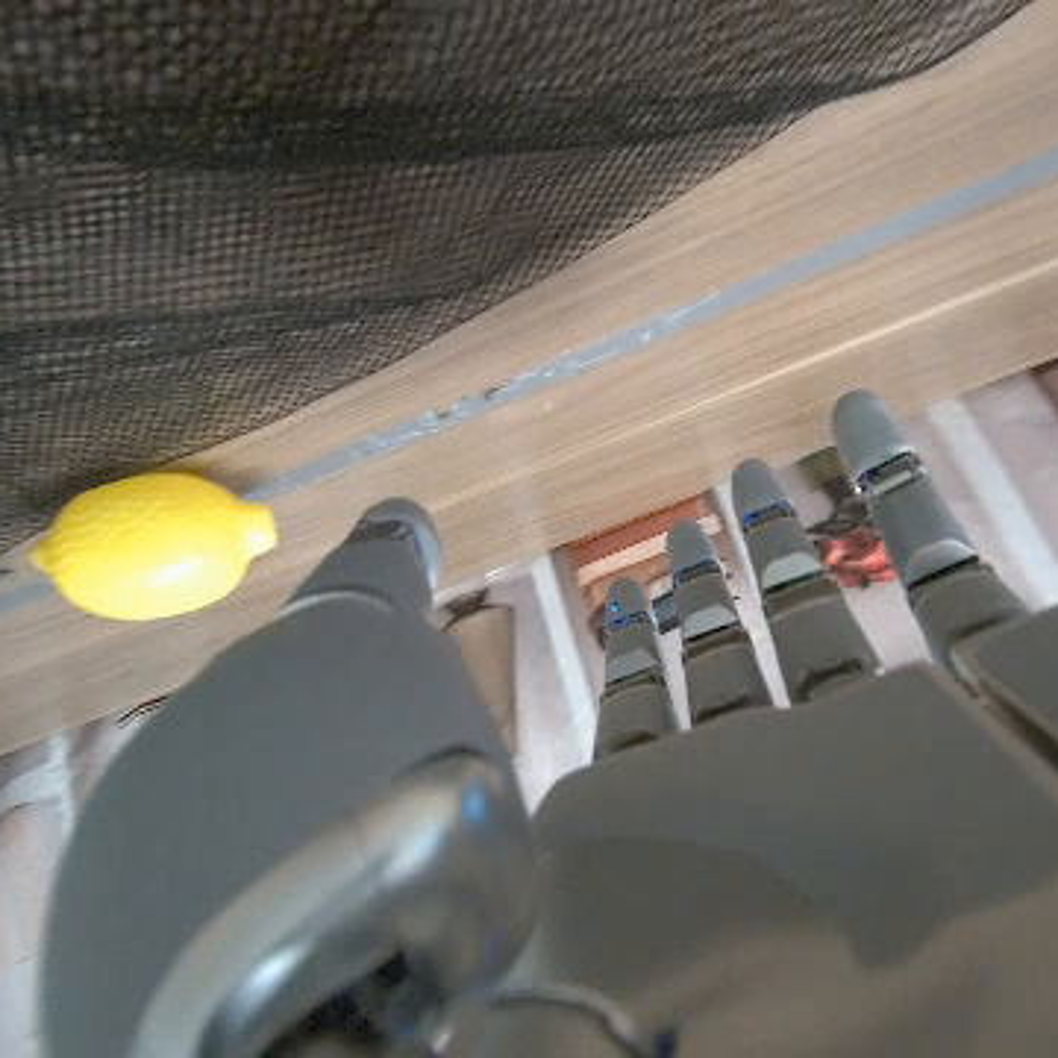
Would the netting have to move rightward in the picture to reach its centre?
yes
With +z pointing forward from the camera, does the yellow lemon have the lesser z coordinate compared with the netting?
no
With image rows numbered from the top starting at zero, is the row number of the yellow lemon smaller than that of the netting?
no
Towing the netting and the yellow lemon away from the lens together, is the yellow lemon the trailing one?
no
